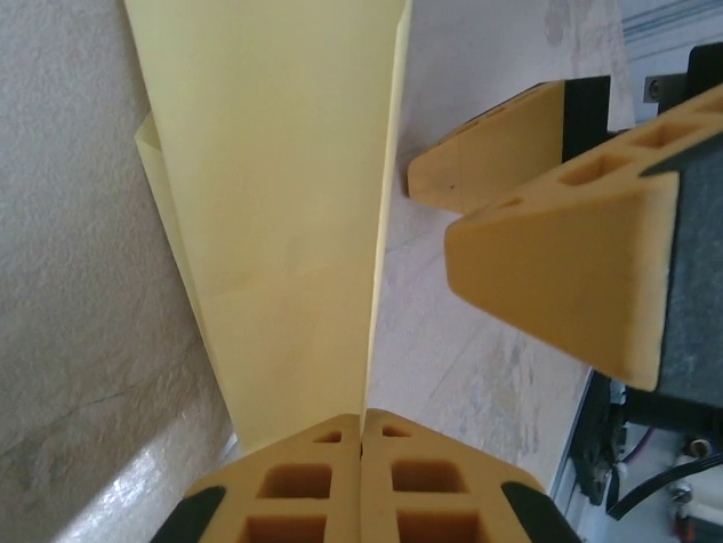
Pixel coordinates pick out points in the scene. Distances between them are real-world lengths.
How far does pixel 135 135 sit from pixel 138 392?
2.22 inches

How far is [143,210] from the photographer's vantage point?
0.10 m

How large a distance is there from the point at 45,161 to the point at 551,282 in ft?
0.31

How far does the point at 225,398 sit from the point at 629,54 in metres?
0.56

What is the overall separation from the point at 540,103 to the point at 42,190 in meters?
0.15

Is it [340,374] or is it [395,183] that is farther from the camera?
[395,183]

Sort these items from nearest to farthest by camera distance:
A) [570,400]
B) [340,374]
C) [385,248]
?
[340,374] → [385,248] → [570,400]

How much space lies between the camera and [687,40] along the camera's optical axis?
0.46 metres

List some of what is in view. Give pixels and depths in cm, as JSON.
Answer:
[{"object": "pale stone-patterned tabletop", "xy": [63, 282], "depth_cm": 8.6}, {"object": "paper plane", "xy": [280, 202], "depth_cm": 11.4}]

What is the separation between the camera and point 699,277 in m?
0.06

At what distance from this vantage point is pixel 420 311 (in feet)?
0.58

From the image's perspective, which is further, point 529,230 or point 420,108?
point 420,108

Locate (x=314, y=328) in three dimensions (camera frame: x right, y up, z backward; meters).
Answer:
(-0.012, -0.015, -0.119)

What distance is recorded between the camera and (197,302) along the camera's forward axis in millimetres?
107

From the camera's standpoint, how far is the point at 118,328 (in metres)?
0.09

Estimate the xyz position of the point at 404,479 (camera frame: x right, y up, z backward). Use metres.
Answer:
(0.007, -0.034, -0.073)

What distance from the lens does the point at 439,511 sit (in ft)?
0.19

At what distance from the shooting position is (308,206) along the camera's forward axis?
0.384ft
